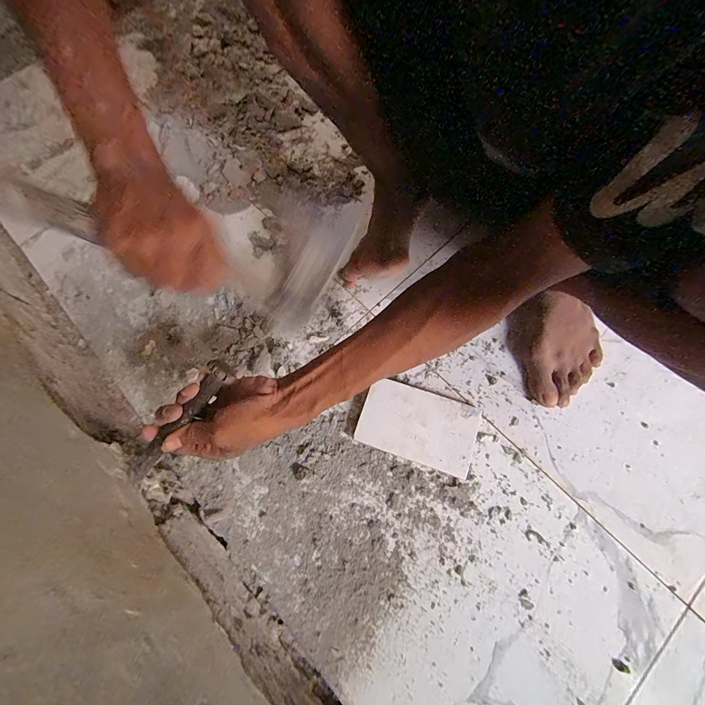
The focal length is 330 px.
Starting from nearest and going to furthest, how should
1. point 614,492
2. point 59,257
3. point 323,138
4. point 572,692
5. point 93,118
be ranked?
point 93,118 < point 572,692 < point 614,492 < point 59,257 < point 323,138

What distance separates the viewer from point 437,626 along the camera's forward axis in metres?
0.357

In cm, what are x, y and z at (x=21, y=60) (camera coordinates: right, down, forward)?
(-69.9, -61.8, 70.0)

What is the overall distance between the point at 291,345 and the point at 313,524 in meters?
0.231

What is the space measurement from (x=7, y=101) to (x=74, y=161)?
0.231 m

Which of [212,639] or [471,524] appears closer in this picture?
[212,639]

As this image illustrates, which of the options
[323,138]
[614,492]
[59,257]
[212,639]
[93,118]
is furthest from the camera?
[323,138]

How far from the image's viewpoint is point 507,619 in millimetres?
357

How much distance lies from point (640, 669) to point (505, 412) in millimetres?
278

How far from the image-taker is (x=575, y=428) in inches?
16.58

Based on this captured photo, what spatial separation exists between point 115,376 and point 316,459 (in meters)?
0.308

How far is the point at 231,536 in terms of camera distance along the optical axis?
1.289 ft

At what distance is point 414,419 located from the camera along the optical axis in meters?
0.425

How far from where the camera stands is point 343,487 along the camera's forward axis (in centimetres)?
40.9

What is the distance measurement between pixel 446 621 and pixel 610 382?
13.93 inches

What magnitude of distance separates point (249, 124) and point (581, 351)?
26.18 inches

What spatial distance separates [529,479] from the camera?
40.3cm

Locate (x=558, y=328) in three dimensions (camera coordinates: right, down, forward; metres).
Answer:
(0.270, -0.032, 0.435)

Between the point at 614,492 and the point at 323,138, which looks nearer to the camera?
the point at 614,492

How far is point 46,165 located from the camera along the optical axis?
0.606 meters

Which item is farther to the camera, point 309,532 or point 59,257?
point 59,257

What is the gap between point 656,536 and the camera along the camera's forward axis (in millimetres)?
378

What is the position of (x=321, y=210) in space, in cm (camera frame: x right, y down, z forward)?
(-5.1, -23.6, 54.8)
